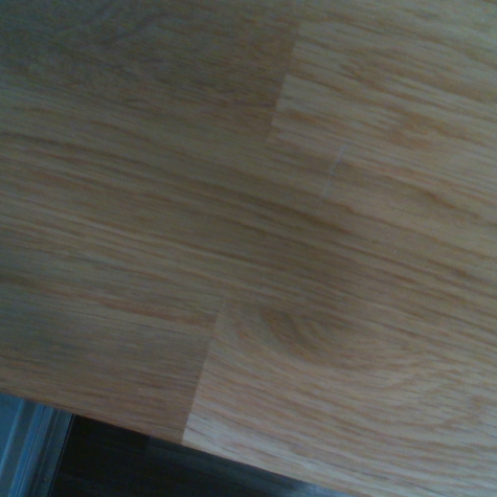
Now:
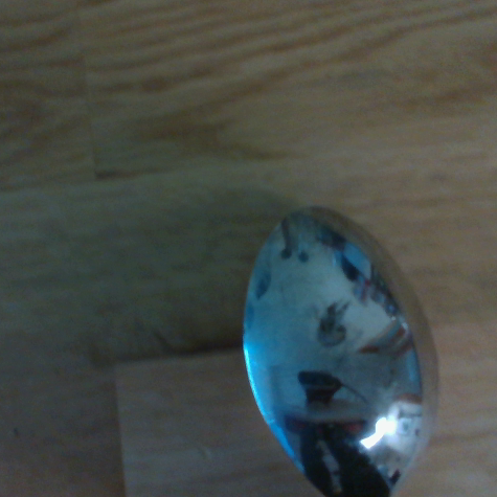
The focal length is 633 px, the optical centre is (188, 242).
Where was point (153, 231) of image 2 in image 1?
out of view
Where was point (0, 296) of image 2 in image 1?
out of view
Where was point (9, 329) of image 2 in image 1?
out of view
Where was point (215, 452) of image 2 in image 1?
out of view
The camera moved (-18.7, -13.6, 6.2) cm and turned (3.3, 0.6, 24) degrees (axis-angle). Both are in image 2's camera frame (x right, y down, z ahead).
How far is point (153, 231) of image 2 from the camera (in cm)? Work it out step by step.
In image 1: out of view, so can't triangulate
Estimated depth ≈ 15.8 cm
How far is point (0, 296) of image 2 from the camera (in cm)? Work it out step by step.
In image 1: out of view, so can't triangulate
Estimated depth ≈ 15.7 cm
